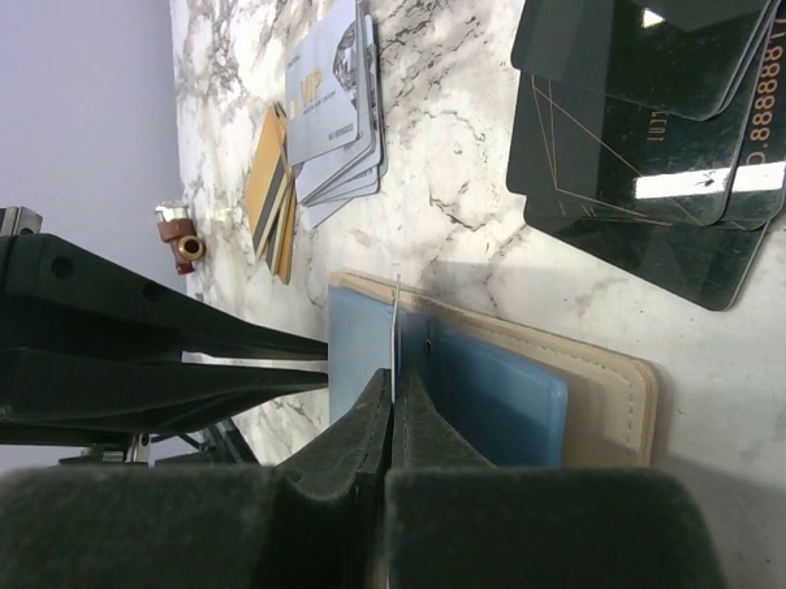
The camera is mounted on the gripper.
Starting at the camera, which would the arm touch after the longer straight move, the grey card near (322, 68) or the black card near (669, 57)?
the grey card
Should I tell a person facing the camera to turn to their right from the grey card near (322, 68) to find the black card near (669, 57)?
no
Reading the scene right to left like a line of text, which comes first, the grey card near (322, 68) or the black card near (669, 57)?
the black card
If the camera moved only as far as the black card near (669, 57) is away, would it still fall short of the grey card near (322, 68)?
yes
